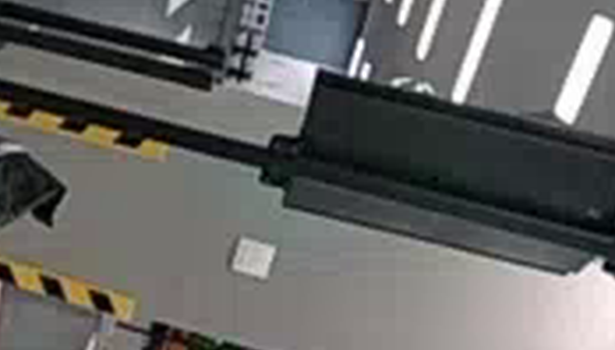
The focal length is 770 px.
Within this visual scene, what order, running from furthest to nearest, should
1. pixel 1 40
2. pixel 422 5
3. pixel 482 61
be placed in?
1. pixel 422 5
2. pixel 482 61
3. pixel 1 40

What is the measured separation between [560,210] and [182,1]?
5130 millimetres

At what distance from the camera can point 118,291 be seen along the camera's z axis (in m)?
2.501

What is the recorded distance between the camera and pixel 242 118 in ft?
8.387

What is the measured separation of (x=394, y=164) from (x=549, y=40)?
334.3 cm

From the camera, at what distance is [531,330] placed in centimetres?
250.5

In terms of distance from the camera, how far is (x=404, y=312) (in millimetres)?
2496

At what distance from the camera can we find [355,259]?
8.009 ft

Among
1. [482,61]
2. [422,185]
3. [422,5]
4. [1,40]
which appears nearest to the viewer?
[422,185]

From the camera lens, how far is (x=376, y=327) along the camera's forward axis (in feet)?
8.259

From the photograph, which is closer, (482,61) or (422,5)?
(482,61)

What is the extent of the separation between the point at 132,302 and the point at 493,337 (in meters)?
1.169

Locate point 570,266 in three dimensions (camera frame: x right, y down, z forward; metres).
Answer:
(0.562, 0.201, 1.754)

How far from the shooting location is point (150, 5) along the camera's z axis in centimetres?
512.3

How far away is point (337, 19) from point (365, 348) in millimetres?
7526

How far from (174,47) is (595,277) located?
1.518 metres

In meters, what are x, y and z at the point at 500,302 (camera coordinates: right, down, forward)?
(0.585, 0.398, 2.477)

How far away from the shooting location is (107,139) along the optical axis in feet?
7.564

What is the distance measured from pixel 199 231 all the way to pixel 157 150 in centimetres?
29.8

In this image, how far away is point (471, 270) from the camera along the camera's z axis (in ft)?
8.016

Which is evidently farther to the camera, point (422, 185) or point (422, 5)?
point (422, 5)

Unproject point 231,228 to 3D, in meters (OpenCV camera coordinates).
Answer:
(-0.248, 0.168, 2.414)
